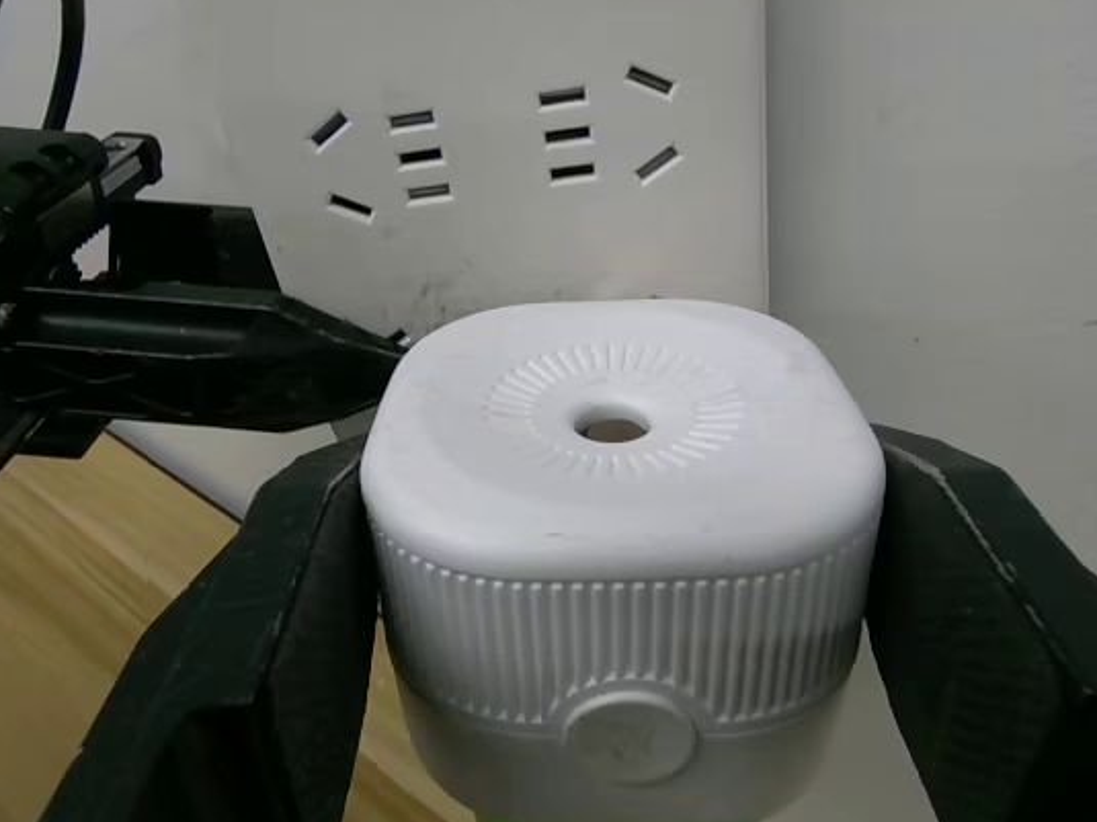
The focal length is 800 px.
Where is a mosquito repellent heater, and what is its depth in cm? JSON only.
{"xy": [626, 536], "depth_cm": 7.0}
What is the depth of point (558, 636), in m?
0.072
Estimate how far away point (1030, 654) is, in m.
0.061
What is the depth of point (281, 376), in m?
0.129
